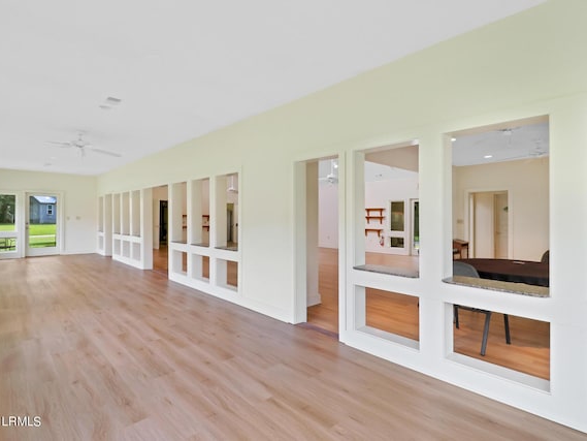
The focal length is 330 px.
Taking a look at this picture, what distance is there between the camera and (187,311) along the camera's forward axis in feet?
15.2

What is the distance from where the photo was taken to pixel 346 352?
3255mm

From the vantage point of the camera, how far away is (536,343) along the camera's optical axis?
3.47 metres

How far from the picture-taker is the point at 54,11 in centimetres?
233

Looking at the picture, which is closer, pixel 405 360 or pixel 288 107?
pixel 405 360

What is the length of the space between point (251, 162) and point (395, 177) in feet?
27.9

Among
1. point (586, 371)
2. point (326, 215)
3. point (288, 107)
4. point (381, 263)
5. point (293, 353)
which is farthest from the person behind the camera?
point (326, 215)

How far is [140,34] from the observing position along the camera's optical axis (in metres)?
2.63

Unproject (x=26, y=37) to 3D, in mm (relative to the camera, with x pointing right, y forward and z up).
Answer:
(-2186, 2675, 1494)

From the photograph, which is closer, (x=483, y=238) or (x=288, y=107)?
(x=288, y=107)

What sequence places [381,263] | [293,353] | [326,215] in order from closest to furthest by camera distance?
[293,353] < [381,263] < [326,215]

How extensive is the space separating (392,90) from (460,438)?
2.77 m

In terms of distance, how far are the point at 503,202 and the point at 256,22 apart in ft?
32.2

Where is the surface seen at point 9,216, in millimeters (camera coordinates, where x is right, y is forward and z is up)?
(-8875, 10223, 130)

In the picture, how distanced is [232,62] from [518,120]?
245cm

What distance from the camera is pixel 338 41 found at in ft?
9.08

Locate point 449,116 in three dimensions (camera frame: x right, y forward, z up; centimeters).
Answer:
(128, 273, 86)

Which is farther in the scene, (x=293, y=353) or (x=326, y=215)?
(x=326, y=215)

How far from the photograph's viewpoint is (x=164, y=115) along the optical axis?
4735mm

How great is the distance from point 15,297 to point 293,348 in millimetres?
4959

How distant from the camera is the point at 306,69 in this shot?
3280 mm

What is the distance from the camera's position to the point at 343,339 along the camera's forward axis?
11.4 ft

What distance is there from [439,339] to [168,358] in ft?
8.00
